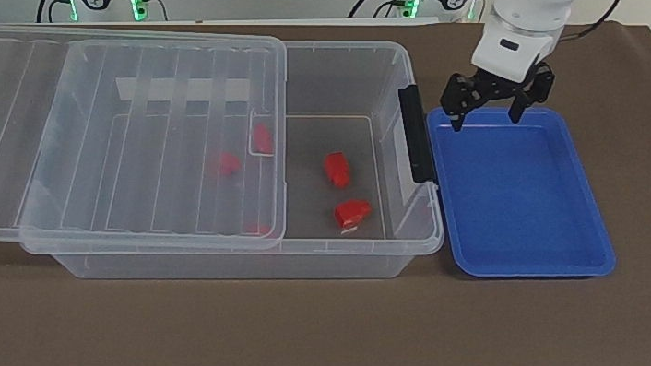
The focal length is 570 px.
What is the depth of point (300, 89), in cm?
114.3
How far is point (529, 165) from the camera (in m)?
1.040
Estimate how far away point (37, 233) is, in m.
0.753
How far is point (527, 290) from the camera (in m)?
0.902
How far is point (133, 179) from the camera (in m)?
0.813
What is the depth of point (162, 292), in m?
0.896
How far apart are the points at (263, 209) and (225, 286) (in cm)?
19.1
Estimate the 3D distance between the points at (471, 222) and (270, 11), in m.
1.275
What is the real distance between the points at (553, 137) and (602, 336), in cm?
36.4
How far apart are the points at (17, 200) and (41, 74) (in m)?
0.229
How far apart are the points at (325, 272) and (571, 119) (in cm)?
58.2
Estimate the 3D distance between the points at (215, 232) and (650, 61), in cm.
103.4
